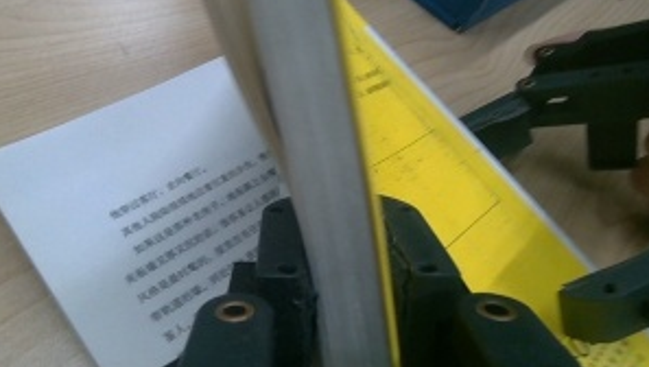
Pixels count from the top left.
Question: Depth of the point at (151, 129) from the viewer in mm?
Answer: About 170 mm

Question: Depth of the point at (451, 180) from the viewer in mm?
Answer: About 168 mm

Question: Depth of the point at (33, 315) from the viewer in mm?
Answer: About 126 mm

